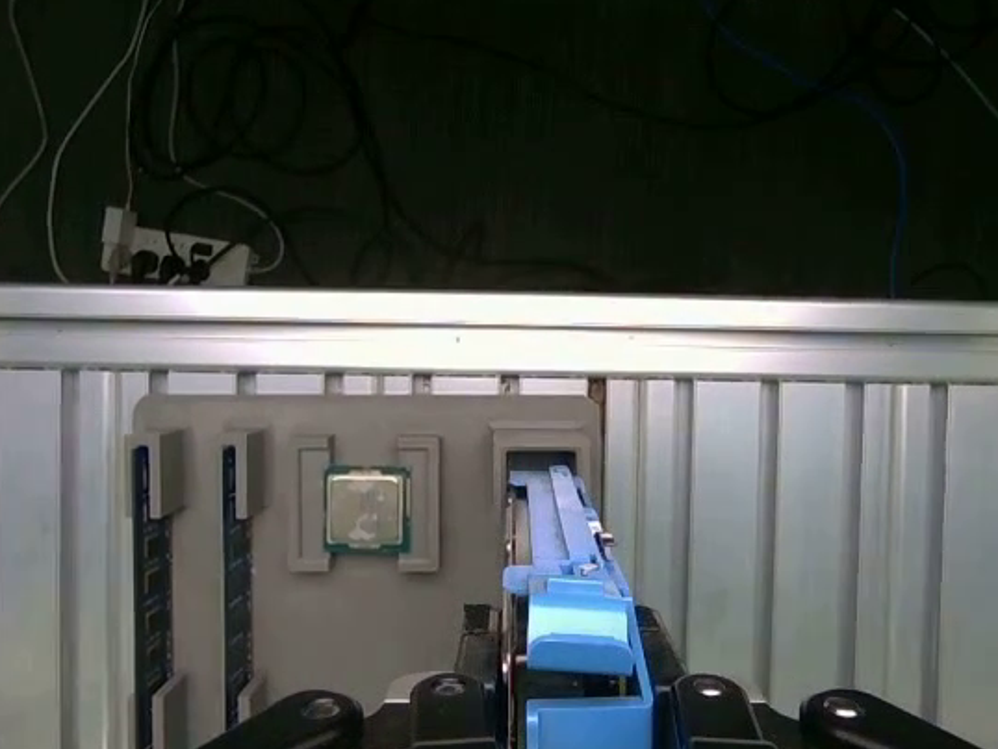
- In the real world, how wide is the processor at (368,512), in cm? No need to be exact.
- Around 4 centimetres
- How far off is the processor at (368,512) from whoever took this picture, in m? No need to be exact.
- Around 0.31 metres
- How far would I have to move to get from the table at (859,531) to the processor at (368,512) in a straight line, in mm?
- Around 225 millimetres
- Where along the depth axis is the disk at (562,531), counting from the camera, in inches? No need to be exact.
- Around 7 inches
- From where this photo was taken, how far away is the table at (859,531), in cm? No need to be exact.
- Around 34 centimetres
